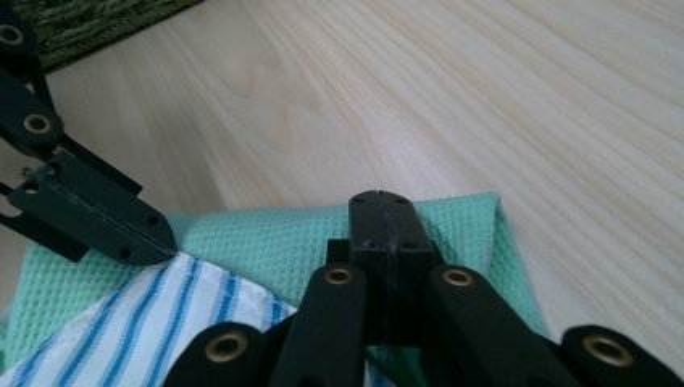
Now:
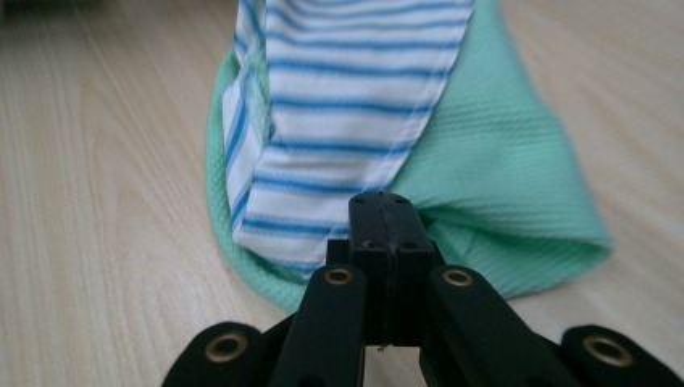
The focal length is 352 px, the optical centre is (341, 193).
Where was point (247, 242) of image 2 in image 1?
out of view
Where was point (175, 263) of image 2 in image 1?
out of view
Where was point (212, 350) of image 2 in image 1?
on the gripper
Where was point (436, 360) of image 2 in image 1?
on the gripper
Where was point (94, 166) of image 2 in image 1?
out of view
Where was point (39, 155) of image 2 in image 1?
out of view
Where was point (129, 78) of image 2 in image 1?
out of view
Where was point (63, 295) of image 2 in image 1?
out of view
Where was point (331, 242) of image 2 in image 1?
on the gripper
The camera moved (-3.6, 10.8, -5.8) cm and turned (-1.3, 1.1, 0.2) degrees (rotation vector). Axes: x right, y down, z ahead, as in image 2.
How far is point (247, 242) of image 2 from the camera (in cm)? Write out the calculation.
In image 1: out of view, so can't triangulate
Depth by eye ≈ 10.4 cm
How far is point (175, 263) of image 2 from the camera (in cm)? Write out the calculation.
In image 1: out of view, so can't triangulate
Depth by eye ≈ 13.6 cm
